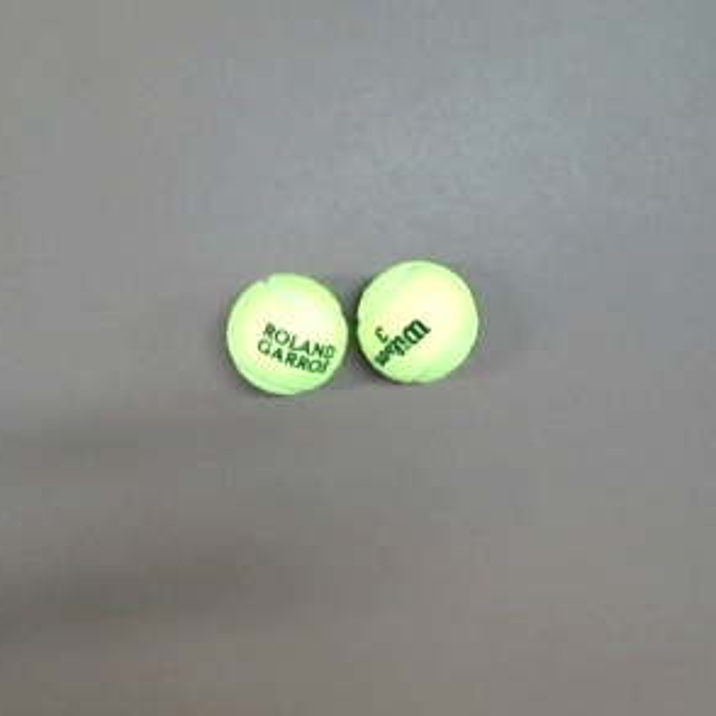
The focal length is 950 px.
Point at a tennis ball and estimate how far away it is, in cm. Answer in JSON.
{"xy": [286, 334], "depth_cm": 50.6}
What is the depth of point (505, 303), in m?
0.563
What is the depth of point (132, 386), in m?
0.573
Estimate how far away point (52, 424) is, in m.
0.577
